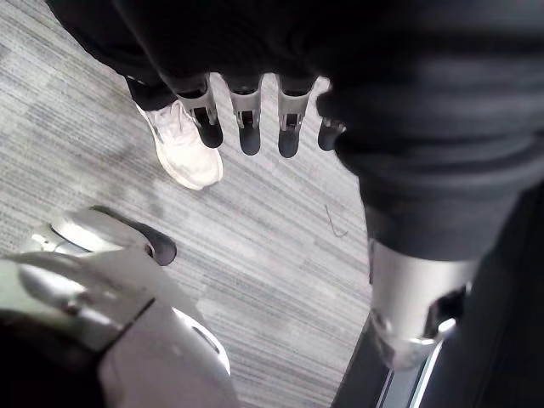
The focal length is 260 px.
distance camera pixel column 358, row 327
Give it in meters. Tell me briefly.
The depth is 0.716 meters.

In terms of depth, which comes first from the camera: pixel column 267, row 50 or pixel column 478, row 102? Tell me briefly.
It looks like pixel column 478, row 102 is nearer.

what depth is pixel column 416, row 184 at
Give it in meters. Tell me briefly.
It's roughly 0.063 meters from the lens.

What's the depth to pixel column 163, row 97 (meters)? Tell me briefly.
Somewhere near 0.413 meters.

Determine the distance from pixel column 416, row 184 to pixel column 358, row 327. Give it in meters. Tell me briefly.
Roughly 0.754 meters.

